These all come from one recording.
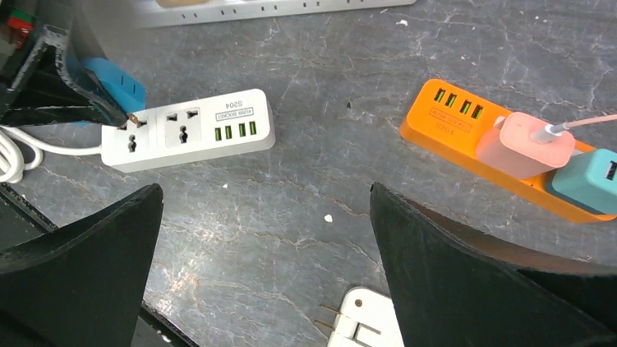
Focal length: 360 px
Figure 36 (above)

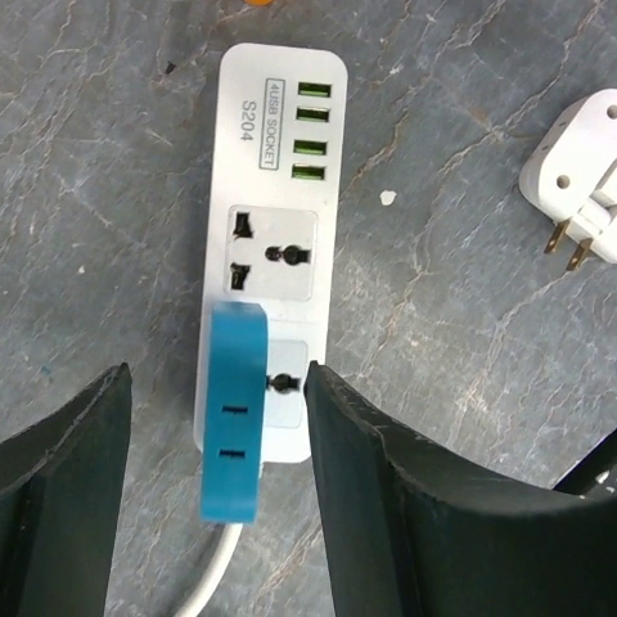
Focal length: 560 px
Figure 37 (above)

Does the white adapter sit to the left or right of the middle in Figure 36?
Left.

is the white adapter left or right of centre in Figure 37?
Right.

